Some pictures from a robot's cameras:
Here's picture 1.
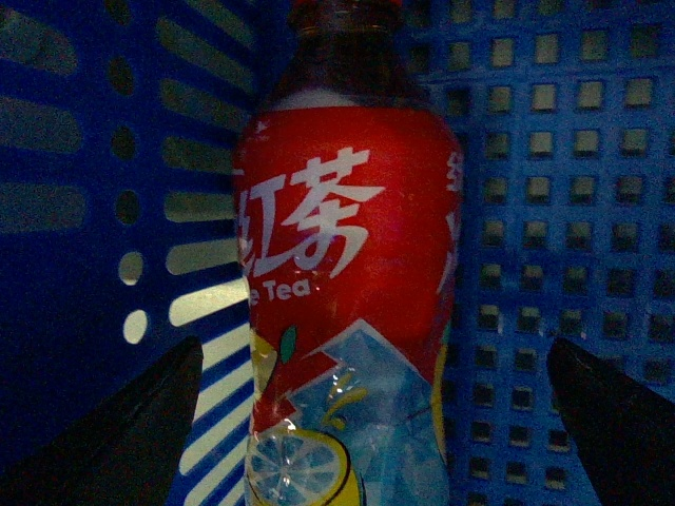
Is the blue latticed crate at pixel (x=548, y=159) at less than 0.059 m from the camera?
No
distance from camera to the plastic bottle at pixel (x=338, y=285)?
0.101 m
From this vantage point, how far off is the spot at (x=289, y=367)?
0.107 m
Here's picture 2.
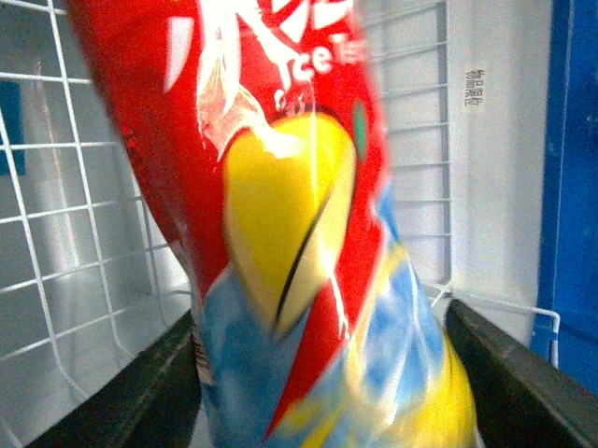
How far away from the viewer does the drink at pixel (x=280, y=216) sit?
0.063 m
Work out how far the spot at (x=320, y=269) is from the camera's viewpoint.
0.063 m
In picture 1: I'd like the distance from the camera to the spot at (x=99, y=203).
0.089 m
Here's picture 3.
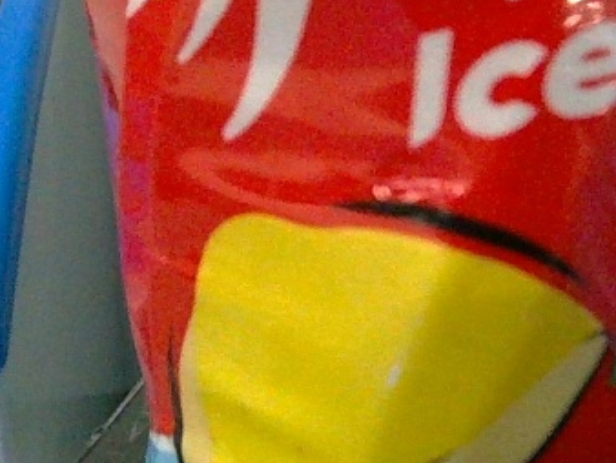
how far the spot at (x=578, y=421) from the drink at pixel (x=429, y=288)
0.019 m
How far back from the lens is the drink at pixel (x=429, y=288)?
0.057 m
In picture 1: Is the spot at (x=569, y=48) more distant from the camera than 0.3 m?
No
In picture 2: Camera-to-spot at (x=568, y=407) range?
0.063 m
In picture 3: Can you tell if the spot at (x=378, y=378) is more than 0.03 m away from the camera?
Yes
